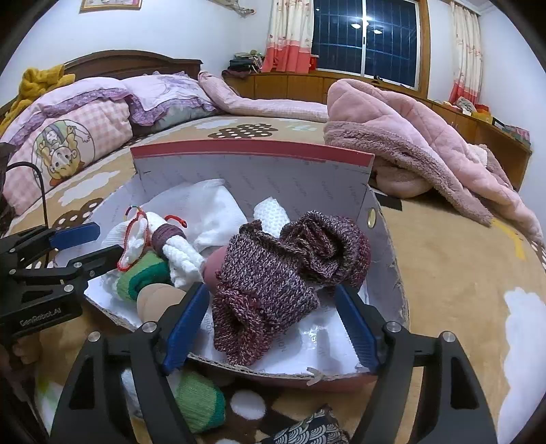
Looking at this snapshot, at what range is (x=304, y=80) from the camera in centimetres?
172.3

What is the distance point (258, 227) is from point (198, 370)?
8.9cm

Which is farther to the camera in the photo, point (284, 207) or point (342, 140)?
point (342, 140)

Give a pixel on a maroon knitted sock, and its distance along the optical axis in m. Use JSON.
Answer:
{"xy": [270, 283], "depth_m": 0.097}

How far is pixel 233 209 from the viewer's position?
0.193 m

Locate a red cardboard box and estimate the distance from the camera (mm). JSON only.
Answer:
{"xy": [253, 150], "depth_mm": 185}

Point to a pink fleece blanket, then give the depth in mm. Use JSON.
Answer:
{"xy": [410, 137], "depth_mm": 259}

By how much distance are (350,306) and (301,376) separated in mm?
39

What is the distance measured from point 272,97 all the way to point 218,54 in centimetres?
85.6

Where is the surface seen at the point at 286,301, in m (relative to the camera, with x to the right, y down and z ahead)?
(0.006, 0.034, 0.096)

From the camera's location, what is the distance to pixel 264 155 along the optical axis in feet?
0.610

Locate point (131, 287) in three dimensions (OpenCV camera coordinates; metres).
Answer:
(-0.102, 0.041, 0.122)

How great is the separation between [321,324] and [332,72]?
2.595 metres

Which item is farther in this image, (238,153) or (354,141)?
(354,141)

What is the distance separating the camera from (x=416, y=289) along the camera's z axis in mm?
152

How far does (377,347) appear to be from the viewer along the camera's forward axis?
0.205 feet

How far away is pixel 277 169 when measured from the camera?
19.2cm

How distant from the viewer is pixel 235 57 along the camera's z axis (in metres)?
1.911

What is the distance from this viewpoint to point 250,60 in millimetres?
1847

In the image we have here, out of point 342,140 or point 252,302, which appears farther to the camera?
point 342,140

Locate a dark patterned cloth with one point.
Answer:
[307,427]
